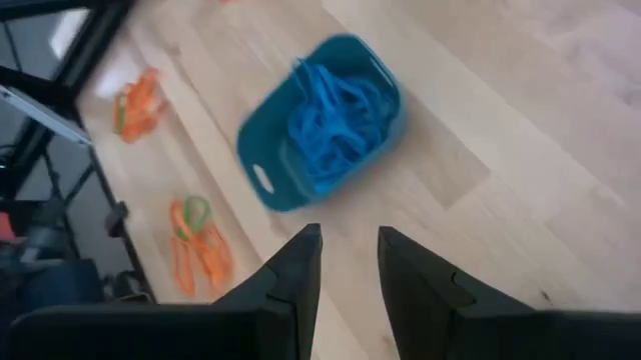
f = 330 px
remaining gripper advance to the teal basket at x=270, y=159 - 23.4 centimetres.
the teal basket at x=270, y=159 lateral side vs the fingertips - Left.
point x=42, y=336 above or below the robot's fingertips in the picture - Below.
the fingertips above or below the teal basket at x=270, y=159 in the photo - Below.
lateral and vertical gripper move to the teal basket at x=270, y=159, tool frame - Left by 6.4 centimetres, down by 4.3 centimetres.
